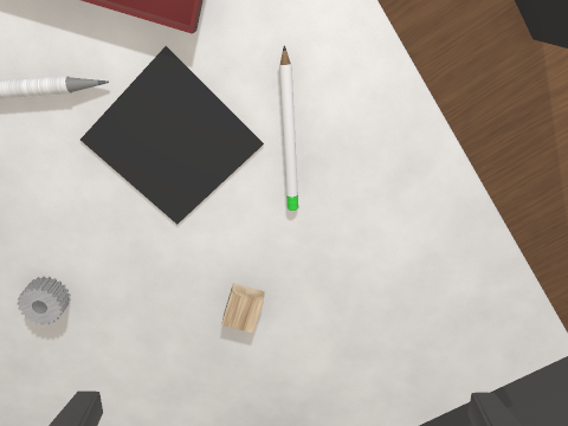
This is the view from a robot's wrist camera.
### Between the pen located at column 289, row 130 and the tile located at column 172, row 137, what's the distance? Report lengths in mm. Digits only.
88

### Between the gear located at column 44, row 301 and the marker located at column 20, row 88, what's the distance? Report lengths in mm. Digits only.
174

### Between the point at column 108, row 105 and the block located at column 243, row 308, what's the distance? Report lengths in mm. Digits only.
192

